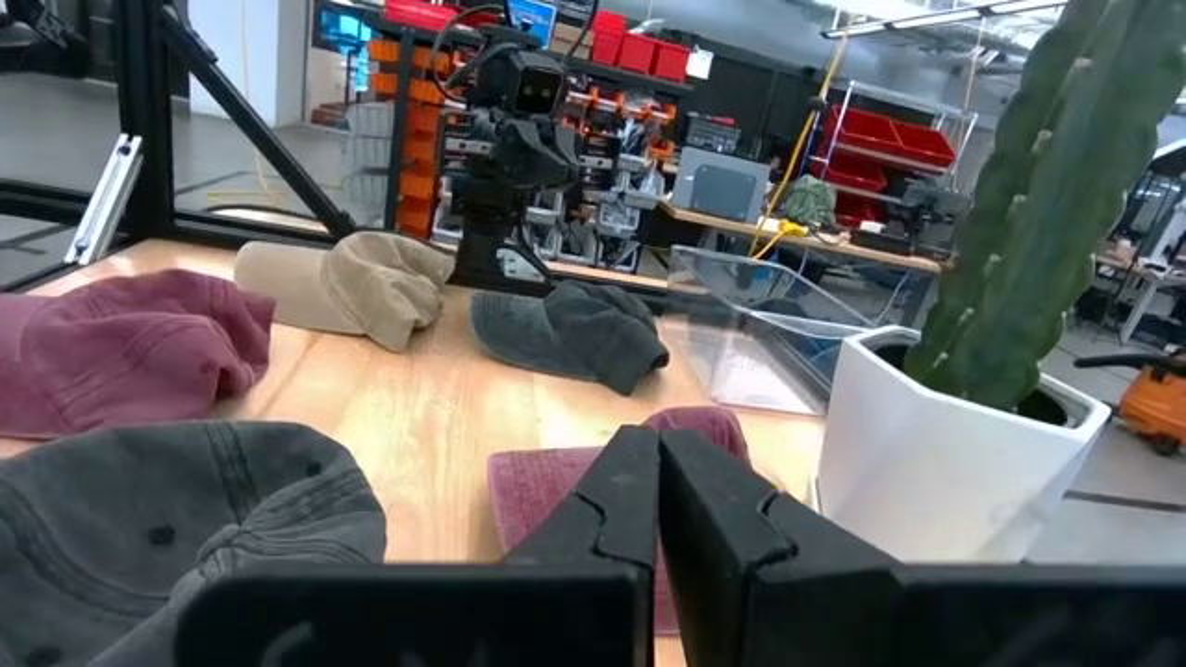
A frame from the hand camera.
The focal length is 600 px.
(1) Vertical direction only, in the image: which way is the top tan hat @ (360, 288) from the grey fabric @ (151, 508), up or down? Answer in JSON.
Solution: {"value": "up"}
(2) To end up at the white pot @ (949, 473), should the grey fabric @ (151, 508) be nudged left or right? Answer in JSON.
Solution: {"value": "right"}
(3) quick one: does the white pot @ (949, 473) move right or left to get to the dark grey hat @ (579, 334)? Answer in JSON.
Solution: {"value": "left"}
